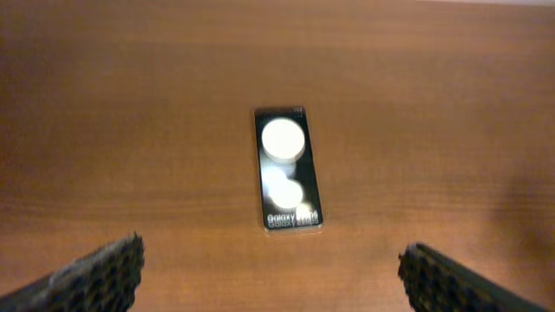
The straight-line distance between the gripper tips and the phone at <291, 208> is 24 centimeters.
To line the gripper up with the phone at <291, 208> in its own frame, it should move 2 centimeters to the right and 13 centimeters down.
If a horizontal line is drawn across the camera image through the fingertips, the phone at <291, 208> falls above it.
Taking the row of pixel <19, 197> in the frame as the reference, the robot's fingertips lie below it.
